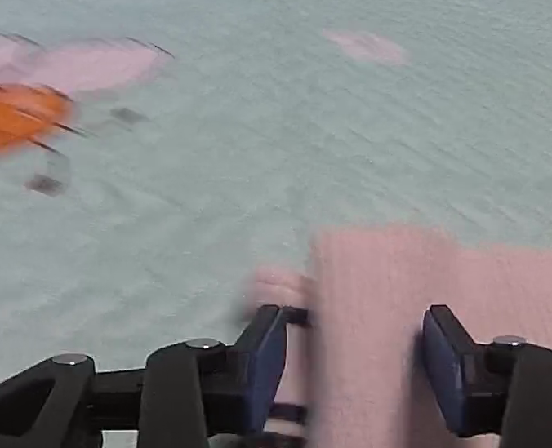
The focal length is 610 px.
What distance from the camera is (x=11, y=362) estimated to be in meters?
0.178

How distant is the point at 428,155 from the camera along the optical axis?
0.982 ft

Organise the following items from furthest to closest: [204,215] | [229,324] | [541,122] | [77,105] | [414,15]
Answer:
[414,15]
[541,122]
[77,105]
[204,215]
[229,324]

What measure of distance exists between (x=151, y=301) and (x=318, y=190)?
0.310 ft

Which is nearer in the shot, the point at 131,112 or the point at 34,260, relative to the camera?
the point at 34,260

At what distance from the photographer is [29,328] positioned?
189 mm

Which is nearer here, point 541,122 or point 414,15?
point 541,122

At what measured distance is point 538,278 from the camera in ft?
0.673

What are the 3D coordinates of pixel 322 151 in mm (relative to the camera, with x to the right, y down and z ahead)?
(22, -34, 288)

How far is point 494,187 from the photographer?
0.289 m

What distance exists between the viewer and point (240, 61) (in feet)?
1.116

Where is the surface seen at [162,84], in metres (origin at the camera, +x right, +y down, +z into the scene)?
(-0.060, -0.072, 0.309)

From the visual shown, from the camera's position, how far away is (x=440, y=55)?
0.397 meters

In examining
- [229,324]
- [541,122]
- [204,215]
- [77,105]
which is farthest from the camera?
[541,122]

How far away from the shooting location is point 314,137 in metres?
0.295

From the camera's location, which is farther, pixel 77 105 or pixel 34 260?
pixel 77 105

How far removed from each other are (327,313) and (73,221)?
0.391 ft

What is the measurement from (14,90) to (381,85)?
0.206 metres

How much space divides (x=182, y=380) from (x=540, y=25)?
0.507 metres

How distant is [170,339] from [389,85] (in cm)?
21.8

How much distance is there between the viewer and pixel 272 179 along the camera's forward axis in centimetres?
26.6

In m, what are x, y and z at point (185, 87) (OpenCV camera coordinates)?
(-0.048, -0.070, 0.310)

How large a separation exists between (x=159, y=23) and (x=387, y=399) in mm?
293
